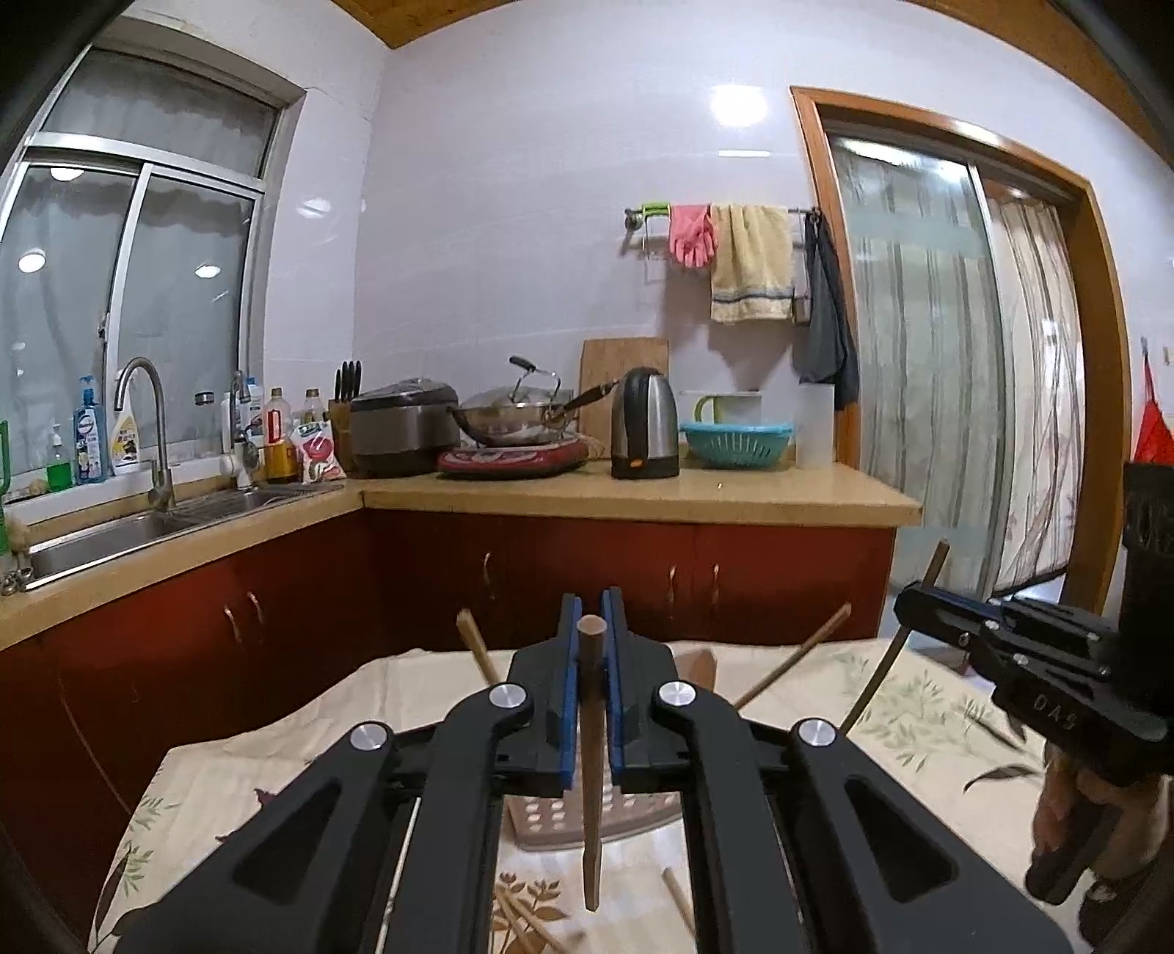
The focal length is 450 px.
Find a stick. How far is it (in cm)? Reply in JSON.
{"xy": [841, 614], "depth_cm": 27.7}
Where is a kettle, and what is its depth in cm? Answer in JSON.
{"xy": [646, 445], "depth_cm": 89.8}
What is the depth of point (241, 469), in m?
0.976
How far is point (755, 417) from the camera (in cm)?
104.6
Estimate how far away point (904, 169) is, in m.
1.044
